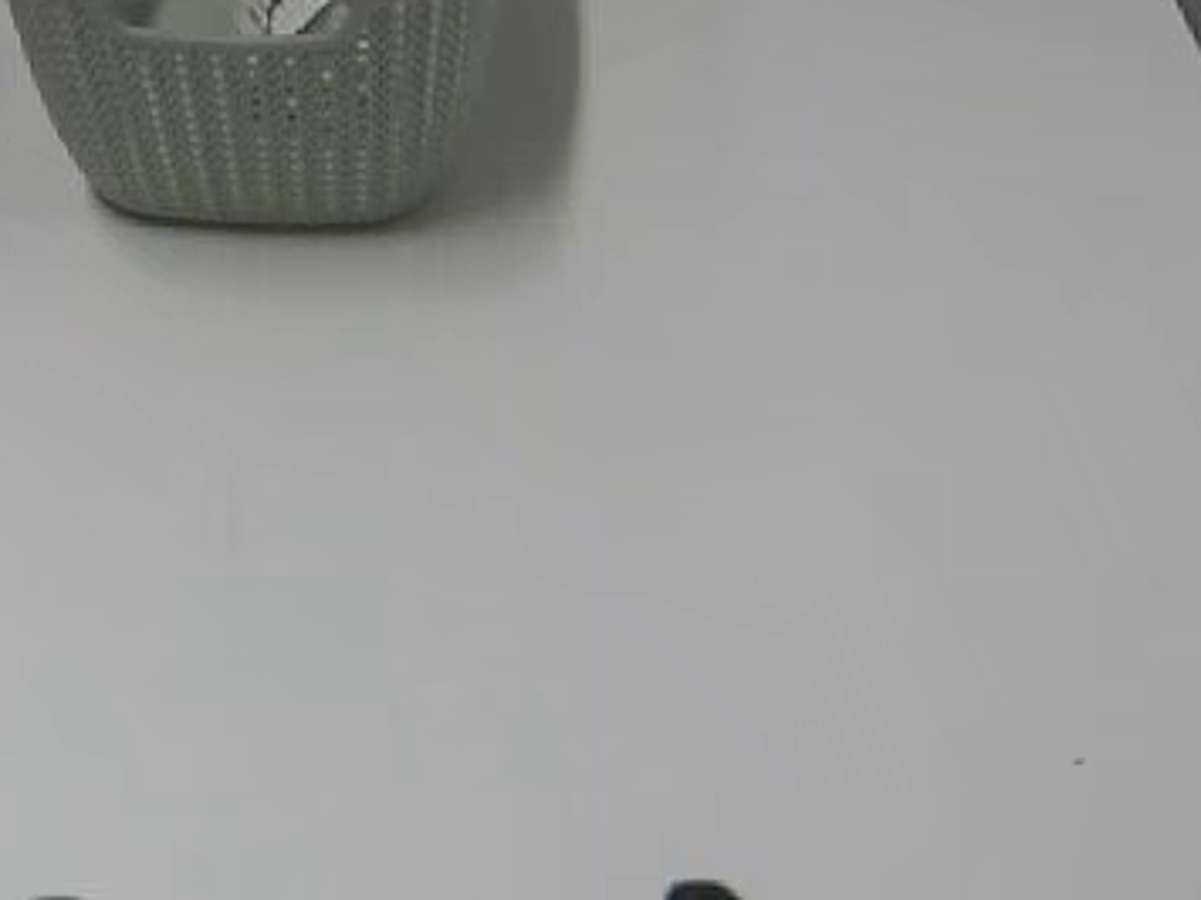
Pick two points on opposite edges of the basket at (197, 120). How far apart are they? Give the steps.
Real size ~ 13.1 cm
Opposite edges: (35, 76), (478, 76)
Apparent size = 478 - 35 = 443 px
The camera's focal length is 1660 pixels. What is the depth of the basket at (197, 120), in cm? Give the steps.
Distance = focal length * real size / apparent size = 1660 * 13.1 / 443 = 49.1 cm
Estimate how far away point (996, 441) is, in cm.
46.1
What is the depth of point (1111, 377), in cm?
47.4
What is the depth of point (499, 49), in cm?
58.3
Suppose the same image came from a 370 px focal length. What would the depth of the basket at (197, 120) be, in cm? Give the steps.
Distance = focal length * real size / apparent size = 370 * 13.1 / 443 = 10.9 cm
